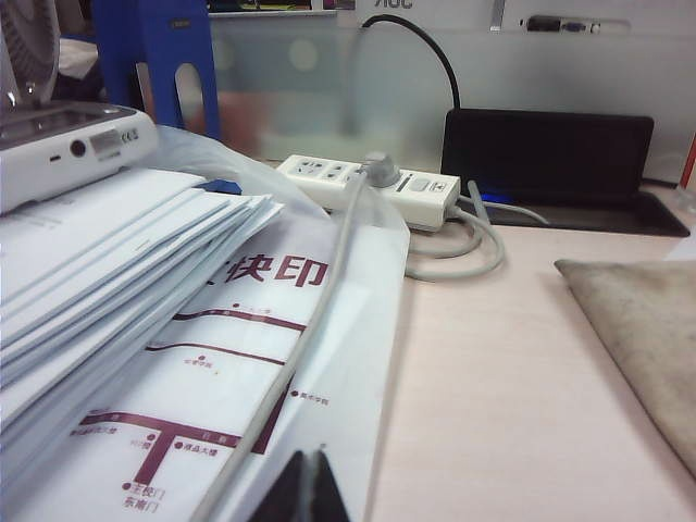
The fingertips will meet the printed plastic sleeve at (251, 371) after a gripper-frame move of 51 mm left, 107 mm down and 145 mm forward.
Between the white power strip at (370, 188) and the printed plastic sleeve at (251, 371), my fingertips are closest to the printed plastic sleeve.
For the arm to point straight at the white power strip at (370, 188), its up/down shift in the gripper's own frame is 85 mm down.
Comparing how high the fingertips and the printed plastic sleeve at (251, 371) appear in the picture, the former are lower.
